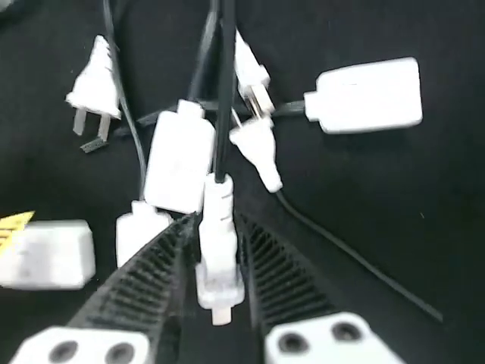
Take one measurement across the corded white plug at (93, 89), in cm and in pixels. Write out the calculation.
True size ≈ 2.5 cm
Endpoints: (68, 94), (114, 85)
Size in pixels = sqrt((114 - 68)^2 + (94 - 85)^2) = 47 px
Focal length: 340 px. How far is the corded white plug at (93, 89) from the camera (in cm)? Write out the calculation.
Distance = focal length * true size / size in pixels = 340 * 2.5 / 47 = 18.1 cm
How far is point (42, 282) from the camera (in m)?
0.200
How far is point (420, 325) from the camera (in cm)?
21.6
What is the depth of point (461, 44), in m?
0.190
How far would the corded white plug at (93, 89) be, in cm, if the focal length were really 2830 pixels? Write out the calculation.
Distance = focal length * true size / size in pixels = 2830 * 2.5 / 47 = 150.5 cm
